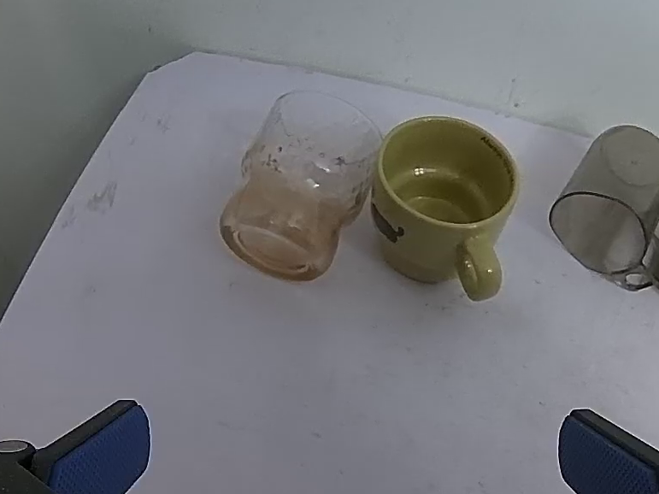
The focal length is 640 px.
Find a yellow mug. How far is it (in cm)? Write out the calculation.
Pixel: (445, 185)
Endpoints: (427, 281), (457, 119)
Apparent span = sqrt((457 - 427)^2 + (281 - 119)^2) = 165 px
Actual span ≈ 10.9 cm
Depth = focal length * actual span / apparent span = 640 * 10.9 / 165 = 42.3 cm
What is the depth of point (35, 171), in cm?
66.6
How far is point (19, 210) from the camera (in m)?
0.730
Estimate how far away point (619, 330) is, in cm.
41.7
